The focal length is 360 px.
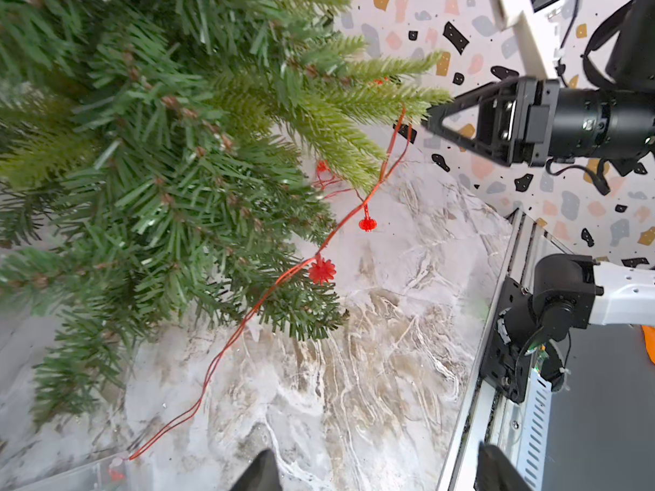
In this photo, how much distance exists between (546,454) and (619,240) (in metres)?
0.46

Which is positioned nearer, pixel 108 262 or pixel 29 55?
pixel 29 55

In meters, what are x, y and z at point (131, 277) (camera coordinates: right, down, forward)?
(-0.096, 0.015, 0.199)

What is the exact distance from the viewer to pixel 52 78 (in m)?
0.16

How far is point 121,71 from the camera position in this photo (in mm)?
151

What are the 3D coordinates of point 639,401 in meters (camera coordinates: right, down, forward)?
(0.540, 0.252, 0.546)

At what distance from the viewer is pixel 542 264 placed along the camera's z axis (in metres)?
0.45

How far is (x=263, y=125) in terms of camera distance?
0.673 feet

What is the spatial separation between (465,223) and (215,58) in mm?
551

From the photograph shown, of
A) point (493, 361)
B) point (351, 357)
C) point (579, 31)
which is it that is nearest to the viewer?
point (351, 357)

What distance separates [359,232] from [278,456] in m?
0.29

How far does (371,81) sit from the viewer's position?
0.743 ft

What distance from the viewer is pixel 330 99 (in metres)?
0.22

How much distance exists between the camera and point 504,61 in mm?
624

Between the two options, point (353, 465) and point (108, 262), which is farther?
point (353, 465)

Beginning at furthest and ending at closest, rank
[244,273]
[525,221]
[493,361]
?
[525,221], [493,361], [244,273]

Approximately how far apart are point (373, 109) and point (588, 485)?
53.3 cm

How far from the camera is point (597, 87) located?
296 millimetres

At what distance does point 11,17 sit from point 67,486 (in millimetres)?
287

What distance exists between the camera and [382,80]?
9.02 inches

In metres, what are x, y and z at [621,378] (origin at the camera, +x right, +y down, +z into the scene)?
(0.517, 0.219, 0.562)

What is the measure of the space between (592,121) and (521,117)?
7.0 cm

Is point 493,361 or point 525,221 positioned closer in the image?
point 493,361
